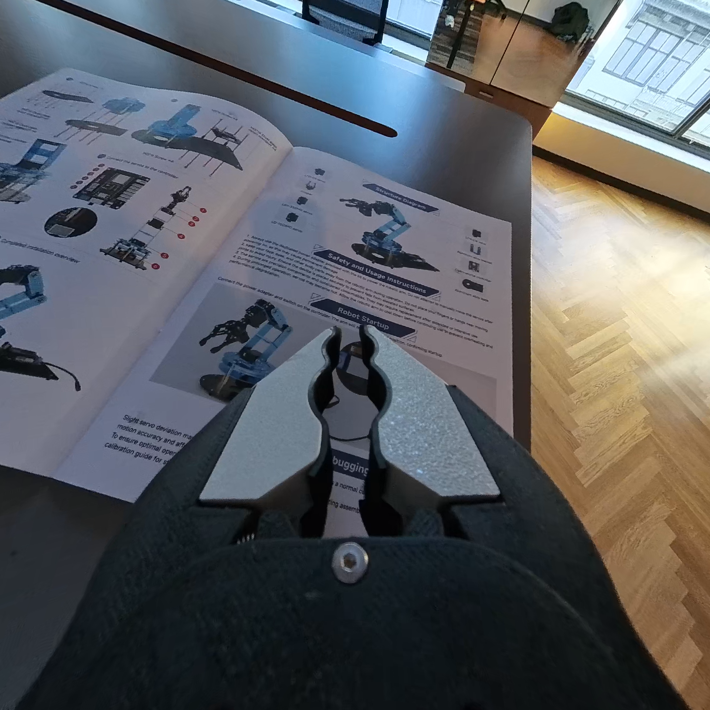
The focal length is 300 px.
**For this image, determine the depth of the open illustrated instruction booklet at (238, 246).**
roughly 19.8 cm

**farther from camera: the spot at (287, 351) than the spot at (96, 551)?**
yep

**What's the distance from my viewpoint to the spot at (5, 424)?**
roughly 12.3 cm

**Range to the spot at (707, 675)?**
roughly 105.6 cm

